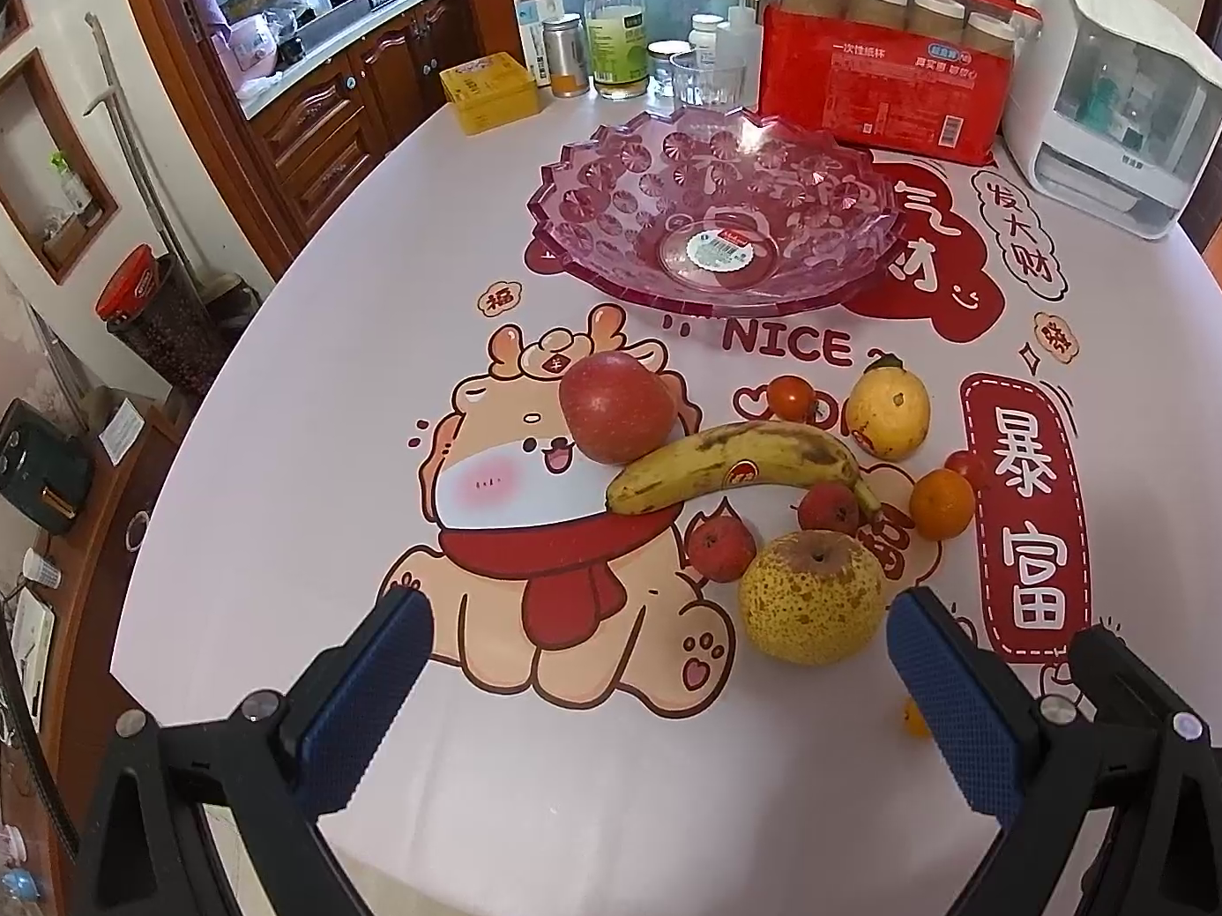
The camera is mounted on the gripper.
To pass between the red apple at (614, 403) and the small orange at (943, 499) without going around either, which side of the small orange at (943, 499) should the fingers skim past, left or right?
left
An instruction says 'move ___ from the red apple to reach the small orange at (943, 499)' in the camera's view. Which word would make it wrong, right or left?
left
